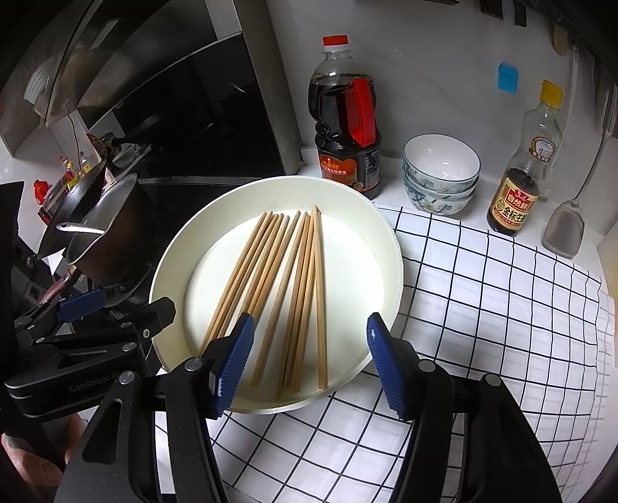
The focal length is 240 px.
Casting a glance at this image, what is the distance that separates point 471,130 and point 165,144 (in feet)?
2.12

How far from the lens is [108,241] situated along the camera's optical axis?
238mm

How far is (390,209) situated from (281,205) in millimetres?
164

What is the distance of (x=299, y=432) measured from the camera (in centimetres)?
20.6

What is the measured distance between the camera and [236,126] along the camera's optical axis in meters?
0.35

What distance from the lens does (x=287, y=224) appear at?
1.109 ft

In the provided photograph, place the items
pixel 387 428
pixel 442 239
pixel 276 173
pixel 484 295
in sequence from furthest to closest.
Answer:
1. pixel 276 173
2. pixel 442 239
3. pixel 484 295
4. pixel 387 428

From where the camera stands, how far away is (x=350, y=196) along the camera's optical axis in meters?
0.28

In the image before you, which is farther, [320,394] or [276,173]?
[276,173]

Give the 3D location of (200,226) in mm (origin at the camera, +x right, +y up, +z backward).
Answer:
(-159, 54, -316)

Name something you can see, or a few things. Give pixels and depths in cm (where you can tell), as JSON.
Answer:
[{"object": "large soy sauce bottle", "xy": [348, 124], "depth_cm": 27.5}, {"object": "small sauce bottle", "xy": [522, 174]}, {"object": "checked cloth", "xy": [483, 310], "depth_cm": 24.1}, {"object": "metal spatula", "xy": [564, 228]}]

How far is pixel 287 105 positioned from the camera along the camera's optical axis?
356 mm

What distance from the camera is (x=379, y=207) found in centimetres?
34.9

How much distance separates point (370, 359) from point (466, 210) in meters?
0.31

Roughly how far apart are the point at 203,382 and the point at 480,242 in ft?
1.16

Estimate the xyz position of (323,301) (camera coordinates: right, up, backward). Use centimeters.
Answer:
(1.4, -4.1, -26.1)

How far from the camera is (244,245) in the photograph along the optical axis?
1.089ft
